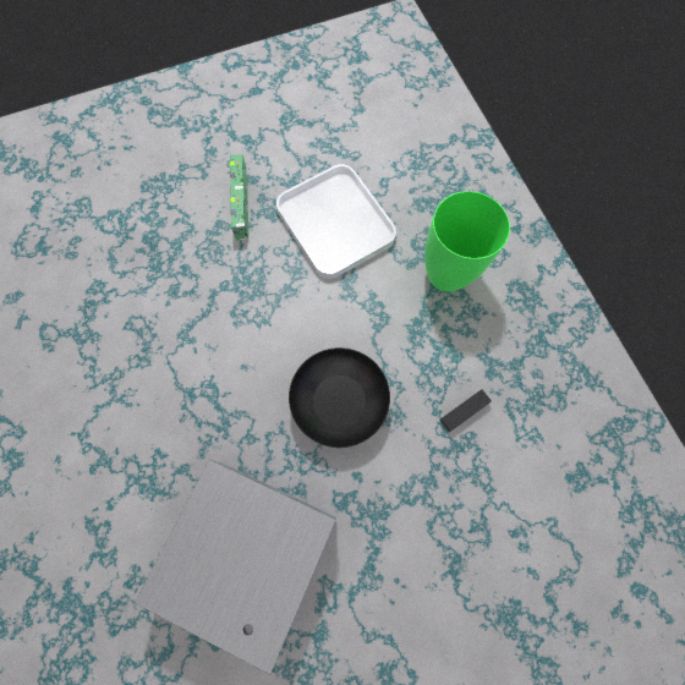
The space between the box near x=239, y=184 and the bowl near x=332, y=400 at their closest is 19.6 centimetres.
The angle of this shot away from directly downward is 18°.
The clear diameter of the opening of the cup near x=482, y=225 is 8.2 centimetres.
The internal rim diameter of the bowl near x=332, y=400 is 11.6 centimetres.
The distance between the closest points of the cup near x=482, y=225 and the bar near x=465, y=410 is 12.8 centimetres.
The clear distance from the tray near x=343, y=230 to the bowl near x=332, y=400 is 10.8 centimetres.
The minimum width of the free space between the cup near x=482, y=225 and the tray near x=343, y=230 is 5.2 centimetres.
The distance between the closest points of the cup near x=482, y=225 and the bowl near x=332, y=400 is 12.9 centimetres.
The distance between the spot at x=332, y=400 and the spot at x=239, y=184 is 31.4 centimetres.
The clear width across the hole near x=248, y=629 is 1.0 centimetres.
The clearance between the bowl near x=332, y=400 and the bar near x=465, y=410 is 6.7 centimetres.
